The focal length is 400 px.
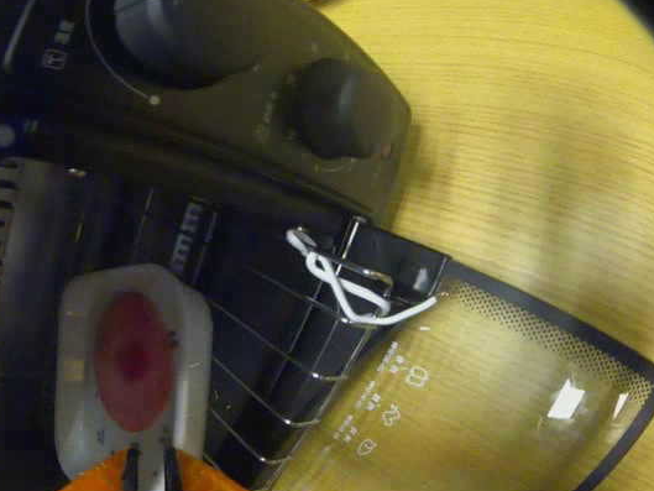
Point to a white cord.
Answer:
(346, 287)

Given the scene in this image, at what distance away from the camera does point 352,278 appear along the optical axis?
0.489 ft

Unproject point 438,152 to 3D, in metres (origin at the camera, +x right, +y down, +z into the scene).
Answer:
(0.061, -0.053, 0.192)

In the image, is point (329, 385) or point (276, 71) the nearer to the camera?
point (276, 71)

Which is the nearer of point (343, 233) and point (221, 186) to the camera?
point (221, 186)

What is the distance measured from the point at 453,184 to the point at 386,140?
62 millimetres

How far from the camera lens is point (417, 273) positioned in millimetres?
151

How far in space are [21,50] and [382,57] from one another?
0.710ft

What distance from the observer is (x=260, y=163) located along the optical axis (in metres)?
0.11

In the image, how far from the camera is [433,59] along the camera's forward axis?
203 millimetres

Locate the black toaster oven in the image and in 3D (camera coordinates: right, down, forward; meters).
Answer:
(45,24), at (-0.050, -0.057, 0.055)

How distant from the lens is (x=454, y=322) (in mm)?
163

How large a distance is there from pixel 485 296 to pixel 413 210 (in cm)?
5.9

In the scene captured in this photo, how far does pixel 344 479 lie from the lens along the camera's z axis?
0.16m

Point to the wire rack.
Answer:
(267, 355)

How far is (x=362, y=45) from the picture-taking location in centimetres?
23.6

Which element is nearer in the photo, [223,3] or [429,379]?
[223,3]

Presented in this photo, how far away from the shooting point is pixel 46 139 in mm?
67

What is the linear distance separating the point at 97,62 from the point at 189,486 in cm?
13.7

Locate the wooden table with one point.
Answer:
(564, 146)

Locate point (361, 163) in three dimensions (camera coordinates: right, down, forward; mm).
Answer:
(15, -36, 153)

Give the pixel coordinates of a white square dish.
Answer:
[83,332]
